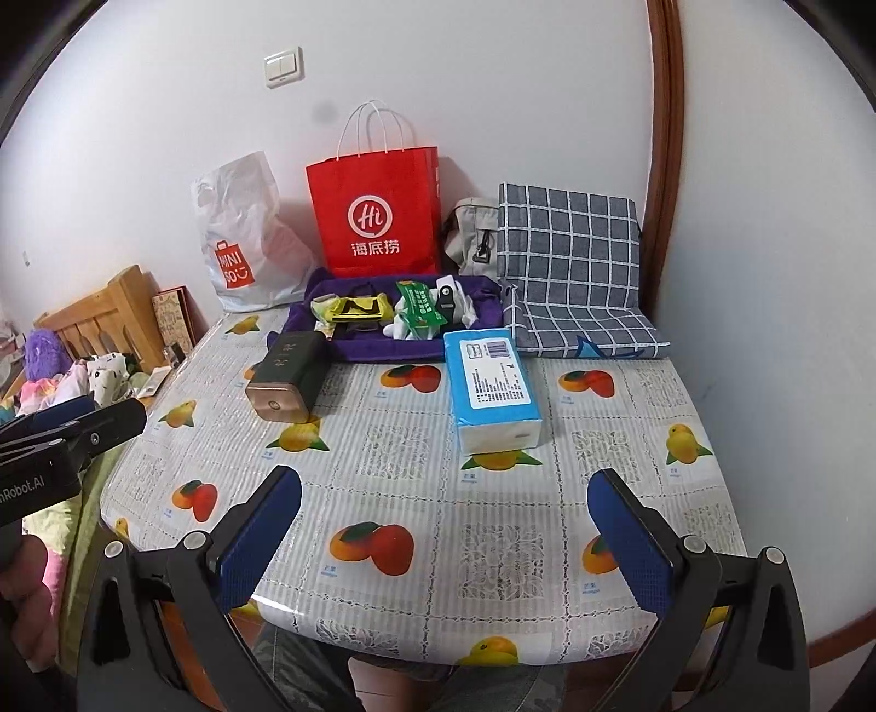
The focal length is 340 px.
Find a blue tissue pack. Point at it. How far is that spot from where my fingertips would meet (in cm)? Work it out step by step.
Where the fingertips would meet: at (447, 465), depth ≈ 12.9 cm
Blue tissue pack: at (497, 416), depth ≈ 33.7 cm
Forward = object depth - fingertip depth = 33.7 - 12.9 = 20.8 cm
Right of the fingertips ≈ 5.2 cm
Down from the fingertips ≈ 0.8 cm
Straight-line distance = √(forward² + right² + down²) = √(20.8² + 5.2² + 0.8²) = 21.5 cm
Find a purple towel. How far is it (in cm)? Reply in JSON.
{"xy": [360, 347], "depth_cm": 47.6}
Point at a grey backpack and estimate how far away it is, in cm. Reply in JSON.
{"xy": [472, 220], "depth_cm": 58.1}
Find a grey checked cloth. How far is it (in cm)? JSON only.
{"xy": [567, 251], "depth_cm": 52.9}
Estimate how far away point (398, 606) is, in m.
0.246
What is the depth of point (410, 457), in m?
0.369
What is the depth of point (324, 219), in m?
0.574
